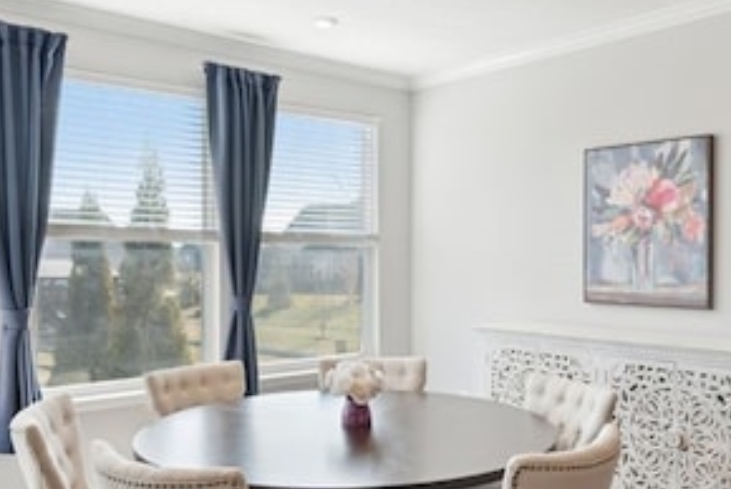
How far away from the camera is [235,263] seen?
15.0 ft

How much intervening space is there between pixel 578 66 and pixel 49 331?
325 cm

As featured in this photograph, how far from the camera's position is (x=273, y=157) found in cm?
493

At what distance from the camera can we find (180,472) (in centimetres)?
180

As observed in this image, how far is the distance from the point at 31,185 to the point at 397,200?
2.53 metres

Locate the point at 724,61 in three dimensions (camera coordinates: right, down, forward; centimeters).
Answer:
(177, -90, 377)

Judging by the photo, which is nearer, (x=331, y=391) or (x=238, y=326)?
(x=331, y=391)

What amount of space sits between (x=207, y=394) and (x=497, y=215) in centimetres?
228

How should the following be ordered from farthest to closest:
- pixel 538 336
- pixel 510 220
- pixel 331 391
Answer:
pixel 510 220 > pixel 538 336 > pixel 331 391

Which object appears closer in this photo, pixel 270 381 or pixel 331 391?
pixel 331 391

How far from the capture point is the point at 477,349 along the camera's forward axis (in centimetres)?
463

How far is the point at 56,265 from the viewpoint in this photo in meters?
4.07

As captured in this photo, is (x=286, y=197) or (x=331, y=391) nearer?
(x=331, y=391)

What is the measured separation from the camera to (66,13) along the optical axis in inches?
159

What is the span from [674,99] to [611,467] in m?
2.58

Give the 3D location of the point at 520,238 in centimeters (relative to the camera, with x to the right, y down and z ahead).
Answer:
(97, -4, 478)

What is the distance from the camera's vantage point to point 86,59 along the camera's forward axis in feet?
13.5

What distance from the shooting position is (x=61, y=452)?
2.56m

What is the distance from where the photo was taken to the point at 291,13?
4.11 m

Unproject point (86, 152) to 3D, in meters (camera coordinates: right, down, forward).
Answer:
(-1.48, -0.49, 4.18)

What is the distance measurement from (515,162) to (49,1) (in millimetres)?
2756

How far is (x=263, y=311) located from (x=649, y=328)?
7.63ft

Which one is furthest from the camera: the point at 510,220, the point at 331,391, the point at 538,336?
the point at 510,220
